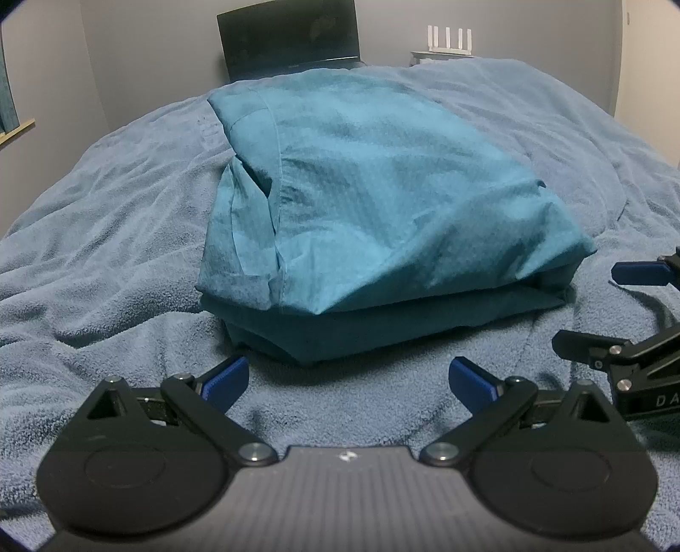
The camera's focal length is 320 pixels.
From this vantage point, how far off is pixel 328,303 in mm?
161 millimetres

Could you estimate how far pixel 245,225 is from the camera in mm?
213 millimetres

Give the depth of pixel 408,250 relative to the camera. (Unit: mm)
171 millimetres

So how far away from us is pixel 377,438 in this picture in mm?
180 millimetres

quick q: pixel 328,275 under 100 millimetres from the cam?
Nope

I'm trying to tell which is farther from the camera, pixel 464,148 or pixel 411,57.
Pixel 411,57

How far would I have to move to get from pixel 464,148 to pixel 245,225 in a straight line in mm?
176 millimetres

